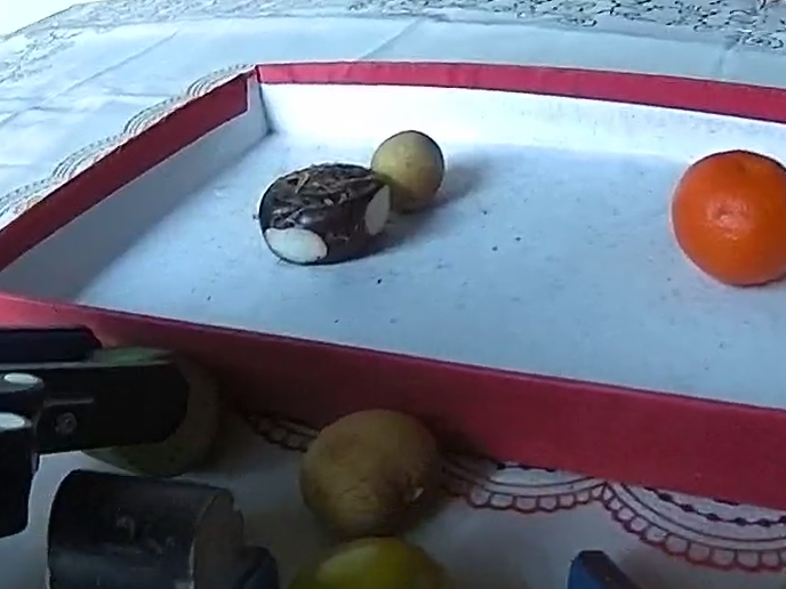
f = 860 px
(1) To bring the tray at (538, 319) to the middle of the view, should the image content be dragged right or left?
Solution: left
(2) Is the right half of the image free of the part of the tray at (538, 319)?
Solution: no
